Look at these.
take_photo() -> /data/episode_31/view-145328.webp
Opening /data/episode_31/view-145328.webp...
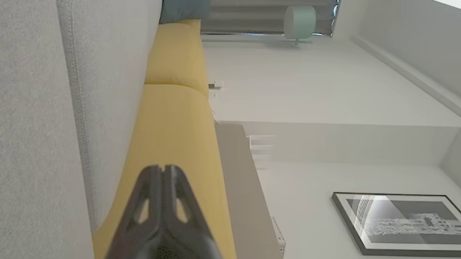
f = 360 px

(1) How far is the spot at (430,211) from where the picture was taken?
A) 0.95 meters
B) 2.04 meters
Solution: B
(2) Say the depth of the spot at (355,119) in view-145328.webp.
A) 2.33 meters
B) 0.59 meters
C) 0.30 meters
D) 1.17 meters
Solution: A
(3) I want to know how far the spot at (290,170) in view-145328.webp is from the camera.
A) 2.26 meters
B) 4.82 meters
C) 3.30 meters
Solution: A
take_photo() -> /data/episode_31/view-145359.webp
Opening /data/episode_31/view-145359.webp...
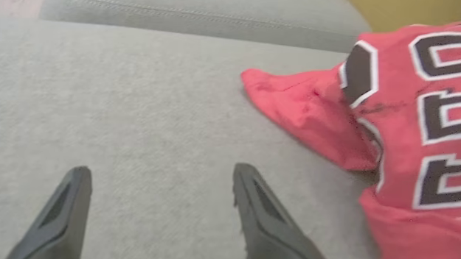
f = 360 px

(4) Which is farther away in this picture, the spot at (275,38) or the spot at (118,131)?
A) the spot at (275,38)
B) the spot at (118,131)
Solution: A
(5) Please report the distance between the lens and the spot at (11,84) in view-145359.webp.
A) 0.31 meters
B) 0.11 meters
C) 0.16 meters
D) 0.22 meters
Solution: D
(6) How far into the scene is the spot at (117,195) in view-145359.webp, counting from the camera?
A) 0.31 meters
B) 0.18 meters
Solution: B
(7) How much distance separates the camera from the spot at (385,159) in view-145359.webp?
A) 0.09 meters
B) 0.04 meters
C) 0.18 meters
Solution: C
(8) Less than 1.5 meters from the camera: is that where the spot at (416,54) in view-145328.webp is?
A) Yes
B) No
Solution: B
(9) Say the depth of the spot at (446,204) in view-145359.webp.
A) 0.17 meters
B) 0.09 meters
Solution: A
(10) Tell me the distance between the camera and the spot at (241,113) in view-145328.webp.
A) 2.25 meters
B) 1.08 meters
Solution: A
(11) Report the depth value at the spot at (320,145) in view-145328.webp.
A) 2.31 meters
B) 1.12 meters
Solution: A
